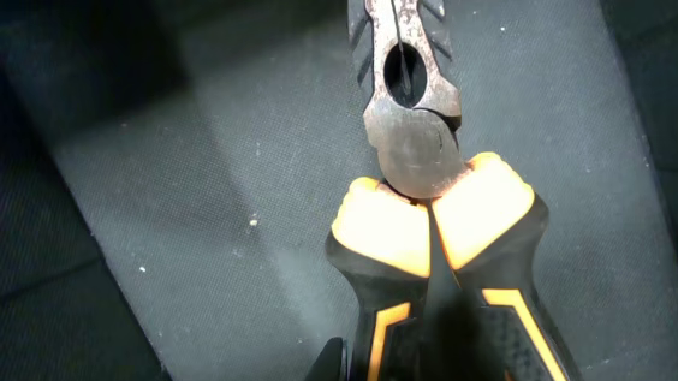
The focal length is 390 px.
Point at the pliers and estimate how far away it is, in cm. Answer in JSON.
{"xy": [489, 210], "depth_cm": 6.9}
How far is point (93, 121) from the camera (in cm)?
12.1
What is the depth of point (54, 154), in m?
0.122
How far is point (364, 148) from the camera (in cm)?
12.4
